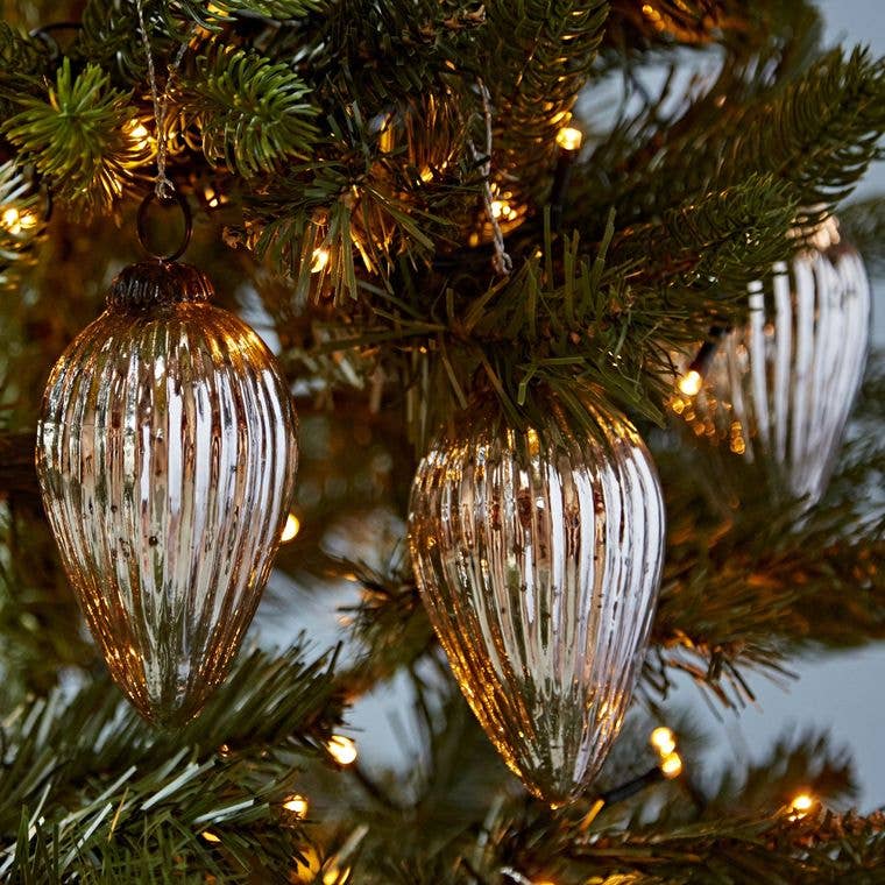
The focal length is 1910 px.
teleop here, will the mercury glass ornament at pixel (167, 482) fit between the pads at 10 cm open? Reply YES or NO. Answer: YES
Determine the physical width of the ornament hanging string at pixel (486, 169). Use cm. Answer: 0.2 cm
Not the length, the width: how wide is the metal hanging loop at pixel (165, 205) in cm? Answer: 1.4 cm
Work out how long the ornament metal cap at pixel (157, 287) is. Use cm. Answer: 2.5 cm
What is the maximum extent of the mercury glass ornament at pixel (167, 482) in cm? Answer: 10.9 cm
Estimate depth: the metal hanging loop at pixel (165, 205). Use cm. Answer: 47.1 cm
